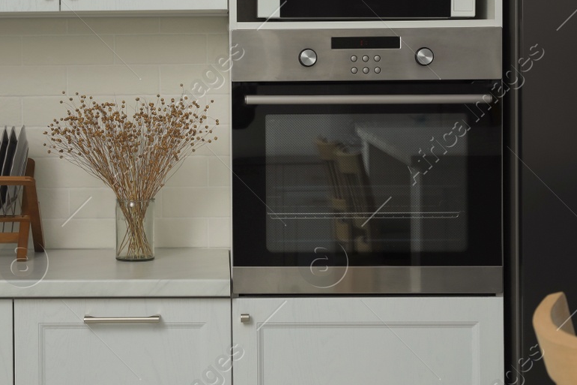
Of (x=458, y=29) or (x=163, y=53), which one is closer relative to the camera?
(x=458, y=29)

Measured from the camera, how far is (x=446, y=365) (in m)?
2.07

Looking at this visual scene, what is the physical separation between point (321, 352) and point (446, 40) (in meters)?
0.78

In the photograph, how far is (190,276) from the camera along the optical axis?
6.59ft

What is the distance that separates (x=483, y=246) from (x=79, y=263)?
991 mm

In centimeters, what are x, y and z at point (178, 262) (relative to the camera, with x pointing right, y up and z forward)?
(-29, -18, 221)

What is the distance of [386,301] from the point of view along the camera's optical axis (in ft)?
6.73

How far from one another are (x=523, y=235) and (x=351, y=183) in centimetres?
40

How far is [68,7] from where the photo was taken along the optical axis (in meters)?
2.03

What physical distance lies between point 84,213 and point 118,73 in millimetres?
414

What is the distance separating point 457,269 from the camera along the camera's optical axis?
2082 millimetres

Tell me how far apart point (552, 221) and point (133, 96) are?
114 centimetres

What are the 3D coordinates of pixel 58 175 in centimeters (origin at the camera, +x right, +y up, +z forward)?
(-66, 4, 238)

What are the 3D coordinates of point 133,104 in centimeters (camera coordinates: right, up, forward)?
(-44, 25, 239)

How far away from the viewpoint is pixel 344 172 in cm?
204

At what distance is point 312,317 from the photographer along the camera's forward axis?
2.03 m

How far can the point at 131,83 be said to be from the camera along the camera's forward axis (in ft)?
7.82

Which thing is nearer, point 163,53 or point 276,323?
point 276,323

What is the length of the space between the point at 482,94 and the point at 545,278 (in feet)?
1.43

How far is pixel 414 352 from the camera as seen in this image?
81.2 inches
